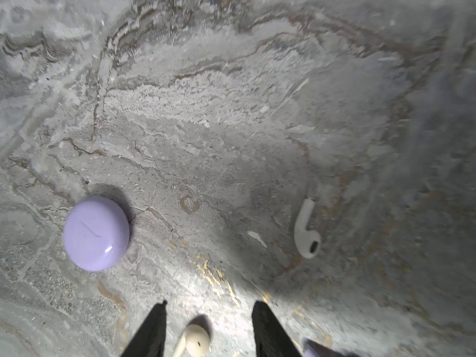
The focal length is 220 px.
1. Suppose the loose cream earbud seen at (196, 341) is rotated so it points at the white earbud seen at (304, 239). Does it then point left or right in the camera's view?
right
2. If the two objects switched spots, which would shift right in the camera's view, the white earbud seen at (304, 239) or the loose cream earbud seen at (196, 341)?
the loose cream earbud
